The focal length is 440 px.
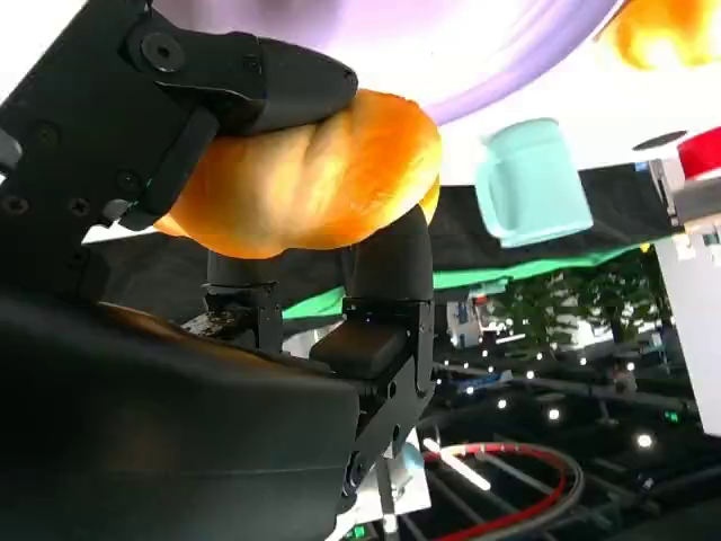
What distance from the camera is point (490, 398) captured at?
17.672ft

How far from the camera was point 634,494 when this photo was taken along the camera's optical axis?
3.96m

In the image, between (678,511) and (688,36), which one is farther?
(678,511)

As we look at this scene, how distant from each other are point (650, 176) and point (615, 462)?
4817mm

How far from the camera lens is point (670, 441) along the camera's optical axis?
4.38m

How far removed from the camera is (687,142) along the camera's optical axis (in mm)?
525

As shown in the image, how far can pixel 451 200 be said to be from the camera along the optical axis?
2.719 feet

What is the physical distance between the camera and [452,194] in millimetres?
832

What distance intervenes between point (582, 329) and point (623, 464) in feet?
5.79

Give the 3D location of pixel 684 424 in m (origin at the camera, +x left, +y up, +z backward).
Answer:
(-3.204, -1.484, -4.329)

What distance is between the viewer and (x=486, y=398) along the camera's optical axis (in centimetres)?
539.8

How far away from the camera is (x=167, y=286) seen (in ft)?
2.40

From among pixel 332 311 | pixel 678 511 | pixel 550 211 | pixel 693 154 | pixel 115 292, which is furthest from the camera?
pixel 678 511

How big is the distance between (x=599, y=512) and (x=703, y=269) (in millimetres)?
3050

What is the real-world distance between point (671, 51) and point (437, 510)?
17.981 feet

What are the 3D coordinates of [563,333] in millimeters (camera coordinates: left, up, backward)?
(-1778, -510, -3858)

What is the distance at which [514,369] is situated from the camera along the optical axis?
5.33m

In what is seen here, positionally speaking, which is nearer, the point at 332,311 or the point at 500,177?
the point at 500,177

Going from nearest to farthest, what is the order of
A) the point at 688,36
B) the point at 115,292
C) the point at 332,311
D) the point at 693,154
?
1. the point at 688,36
2. the point at 693,154
3. the point at 115,292
4. the point at 332,311

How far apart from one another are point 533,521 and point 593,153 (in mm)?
4618

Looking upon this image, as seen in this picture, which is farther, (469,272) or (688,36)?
(469,272)

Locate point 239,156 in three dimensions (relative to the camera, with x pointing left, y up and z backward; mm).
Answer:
(23, 23, -84)

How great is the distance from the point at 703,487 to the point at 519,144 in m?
4.93
